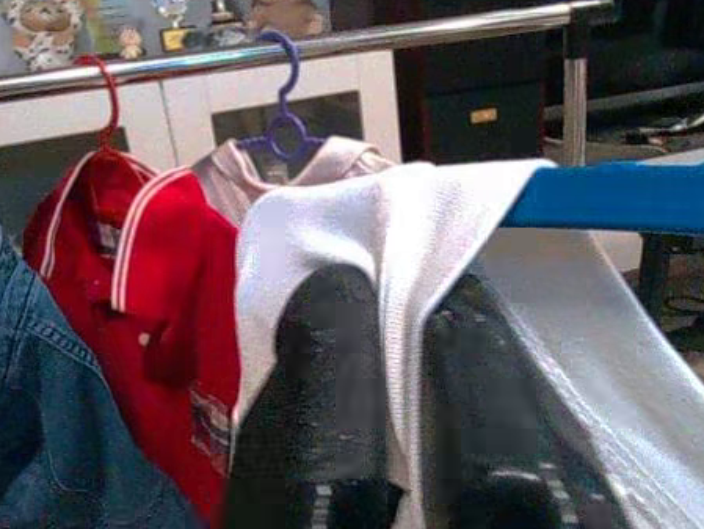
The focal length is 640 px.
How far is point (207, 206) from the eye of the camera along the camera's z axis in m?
0.533

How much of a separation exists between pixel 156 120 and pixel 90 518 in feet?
1.825

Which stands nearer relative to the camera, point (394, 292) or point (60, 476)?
point (394, 292)

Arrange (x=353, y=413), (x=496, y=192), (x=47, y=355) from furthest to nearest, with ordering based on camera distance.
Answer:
(x=47, y=355) → (x=496, y=192) → (x=353, y=413)

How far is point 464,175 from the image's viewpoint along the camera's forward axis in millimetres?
91

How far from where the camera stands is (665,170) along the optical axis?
0.081 meters

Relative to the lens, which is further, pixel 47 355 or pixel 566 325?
pixel 47 355

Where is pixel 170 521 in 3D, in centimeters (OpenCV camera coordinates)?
(-16.4, 23.2, 57.6)

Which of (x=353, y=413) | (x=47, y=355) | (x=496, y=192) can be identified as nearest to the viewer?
(x=353, y=413)

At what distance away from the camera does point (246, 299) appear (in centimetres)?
10.9

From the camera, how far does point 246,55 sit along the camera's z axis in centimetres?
55.9

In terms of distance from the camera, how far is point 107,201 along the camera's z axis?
1.790 feet

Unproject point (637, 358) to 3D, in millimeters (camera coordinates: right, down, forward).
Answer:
(47, 16, 107)

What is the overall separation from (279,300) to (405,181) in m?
0.027

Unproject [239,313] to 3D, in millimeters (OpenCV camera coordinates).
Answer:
(-19, 8, 110)

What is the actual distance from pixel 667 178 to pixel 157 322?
49.1cm

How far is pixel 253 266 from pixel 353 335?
0.133 ft

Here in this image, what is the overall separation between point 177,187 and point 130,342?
0.137m

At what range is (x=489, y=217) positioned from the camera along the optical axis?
84mm

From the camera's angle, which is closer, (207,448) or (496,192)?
(496,192)

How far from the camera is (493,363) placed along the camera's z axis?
7.0cm

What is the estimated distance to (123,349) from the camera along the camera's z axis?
0.539 m

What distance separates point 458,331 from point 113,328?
1.676 ft
